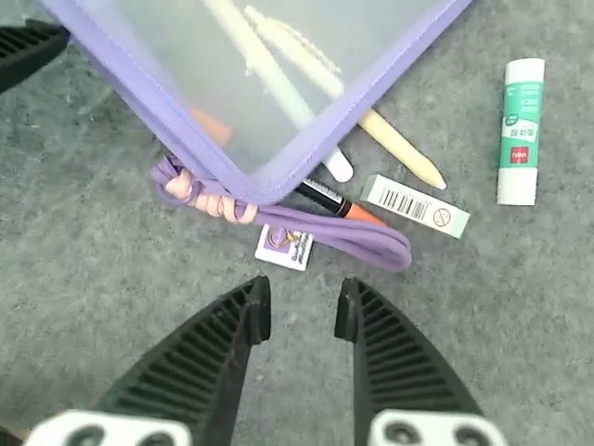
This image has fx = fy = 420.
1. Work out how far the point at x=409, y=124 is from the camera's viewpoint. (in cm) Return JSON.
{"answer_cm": 24.3}
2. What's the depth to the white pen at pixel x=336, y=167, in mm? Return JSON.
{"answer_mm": 230}
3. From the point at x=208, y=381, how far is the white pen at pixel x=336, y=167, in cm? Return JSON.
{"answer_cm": 15.9}
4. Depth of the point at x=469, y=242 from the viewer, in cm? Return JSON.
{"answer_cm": 25.4}
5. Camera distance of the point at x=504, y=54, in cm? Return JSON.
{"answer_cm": 24.9}
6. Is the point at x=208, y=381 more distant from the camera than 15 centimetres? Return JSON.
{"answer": false}
